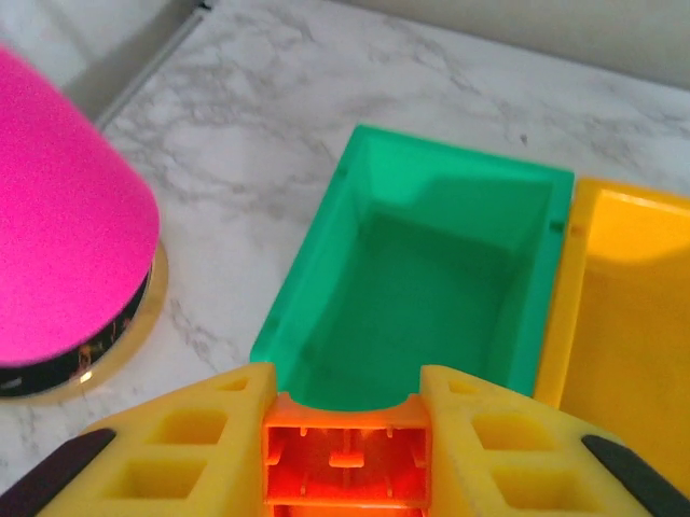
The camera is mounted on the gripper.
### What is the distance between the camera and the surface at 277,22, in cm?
40.8 centimeters

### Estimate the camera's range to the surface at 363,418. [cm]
8.2 centimeters

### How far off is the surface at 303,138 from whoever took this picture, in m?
0.344 meters

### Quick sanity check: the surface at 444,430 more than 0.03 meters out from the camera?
Yes

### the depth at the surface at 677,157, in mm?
299 millimeters

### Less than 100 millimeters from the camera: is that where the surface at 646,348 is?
No

